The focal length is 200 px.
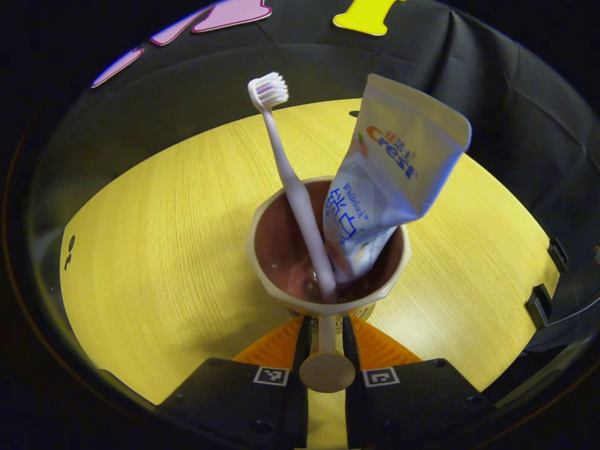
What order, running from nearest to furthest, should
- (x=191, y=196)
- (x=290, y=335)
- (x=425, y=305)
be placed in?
1. (x=290, y=335)
2. (x=425, y=305)
3. (x=191, y=196)

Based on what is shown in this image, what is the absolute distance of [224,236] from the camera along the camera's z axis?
0.23 meters

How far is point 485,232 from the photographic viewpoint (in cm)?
20.3

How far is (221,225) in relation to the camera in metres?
0.24

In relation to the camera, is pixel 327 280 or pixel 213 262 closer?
pixel 327 280

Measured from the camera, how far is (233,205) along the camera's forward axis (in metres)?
0.26

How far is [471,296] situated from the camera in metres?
0.16

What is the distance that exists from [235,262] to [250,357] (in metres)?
0.15

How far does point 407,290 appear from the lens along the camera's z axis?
0.580 feet

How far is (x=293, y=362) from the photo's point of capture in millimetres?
74

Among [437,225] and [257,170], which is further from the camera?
[257,170]

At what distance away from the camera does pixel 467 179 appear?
26.7 cm

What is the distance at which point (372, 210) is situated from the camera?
0.234ft

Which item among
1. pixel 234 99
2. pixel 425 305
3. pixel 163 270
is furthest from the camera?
pixel 234 99

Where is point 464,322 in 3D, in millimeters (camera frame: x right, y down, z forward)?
(181, 127, 143)

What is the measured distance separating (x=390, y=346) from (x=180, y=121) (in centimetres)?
52.5

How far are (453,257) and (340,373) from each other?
0.720 feet

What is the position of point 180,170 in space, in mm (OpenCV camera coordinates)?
(-235, -119, 325)

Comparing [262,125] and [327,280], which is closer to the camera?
[327,280]

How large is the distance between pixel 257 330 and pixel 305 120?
44.1cm

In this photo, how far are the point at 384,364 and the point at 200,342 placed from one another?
190 millimetres

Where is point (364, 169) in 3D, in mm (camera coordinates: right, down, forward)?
(25, -26, 75)

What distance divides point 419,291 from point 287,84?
529 mm
